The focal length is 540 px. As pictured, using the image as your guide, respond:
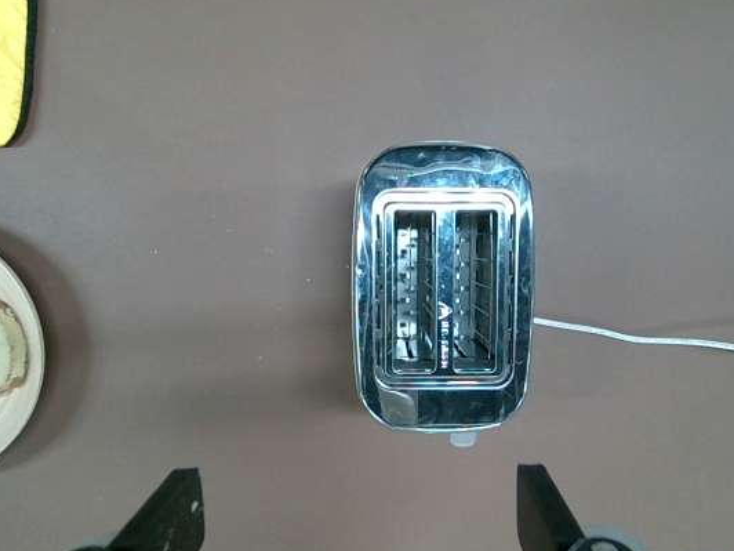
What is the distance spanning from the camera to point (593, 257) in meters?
0.624

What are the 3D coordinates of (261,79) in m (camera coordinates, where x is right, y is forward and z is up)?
(-0.121, 0.625, 0.226)

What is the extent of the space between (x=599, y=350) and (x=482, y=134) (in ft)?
0.966

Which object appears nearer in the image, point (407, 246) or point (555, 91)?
point (407, 246)

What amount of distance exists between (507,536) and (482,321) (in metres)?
0.320

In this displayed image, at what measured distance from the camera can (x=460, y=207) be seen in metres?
0.449

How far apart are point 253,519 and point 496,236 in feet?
1.520

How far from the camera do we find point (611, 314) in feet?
2.057

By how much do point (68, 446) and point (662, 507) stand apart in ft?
2.420

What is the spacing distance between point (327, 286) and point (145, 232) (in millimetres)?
223

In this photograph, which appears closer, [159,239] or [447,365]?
[447,365]

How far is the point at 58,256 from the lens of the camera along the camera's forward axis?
64.6 cm

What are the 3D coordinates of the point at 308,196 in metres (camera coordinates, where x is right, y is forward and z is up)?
(-0.068, 0.631, 0.092)

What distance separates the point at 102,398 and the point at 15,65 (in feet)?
1.287

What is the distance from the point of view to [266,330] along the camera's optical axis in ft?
2.107

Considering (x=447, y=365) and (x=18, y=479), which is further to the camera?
(x=18, y=479)

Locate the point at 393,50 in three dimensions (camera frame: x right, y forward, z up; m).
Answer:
(0.032, 0.617, 0.260)

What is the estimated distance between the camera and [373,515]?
2.143 ft

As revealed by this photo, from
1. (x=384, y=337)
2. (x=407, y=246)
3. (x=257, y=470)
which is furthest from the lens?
(x=257, y=470)

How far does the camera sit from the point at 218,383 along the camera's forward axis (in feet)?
2.127

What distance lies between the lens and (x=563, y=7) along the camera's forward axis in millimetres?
608

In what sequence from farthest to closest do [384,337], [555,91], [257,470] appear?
[257,470] > [555,91] > [384,337]

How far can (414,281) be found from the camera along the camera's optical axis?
0.557 metres
